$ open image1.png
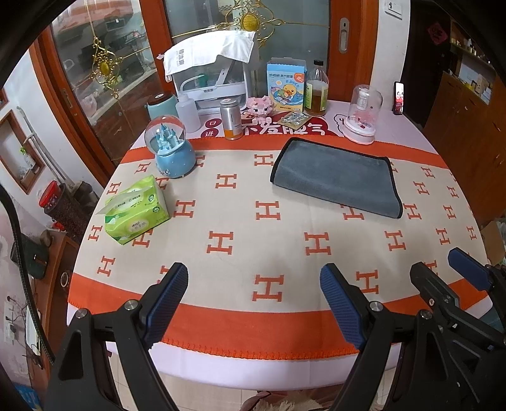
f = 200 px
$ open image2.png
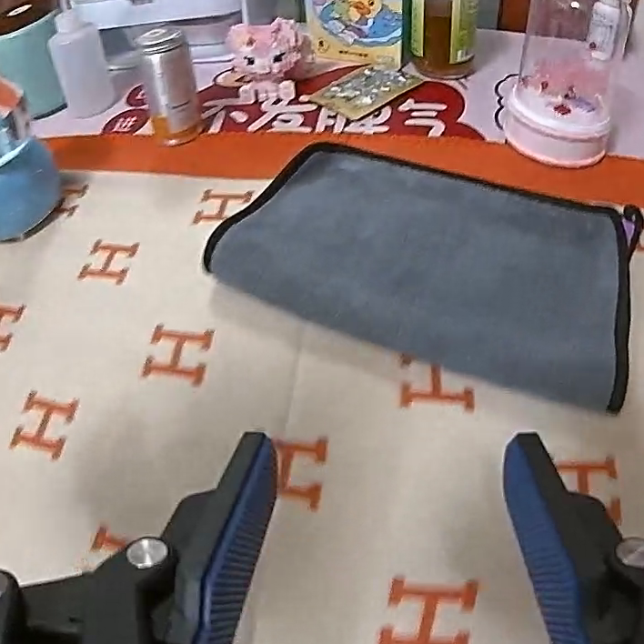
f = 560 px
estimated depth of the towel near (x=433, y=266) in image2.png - 0.40 meters
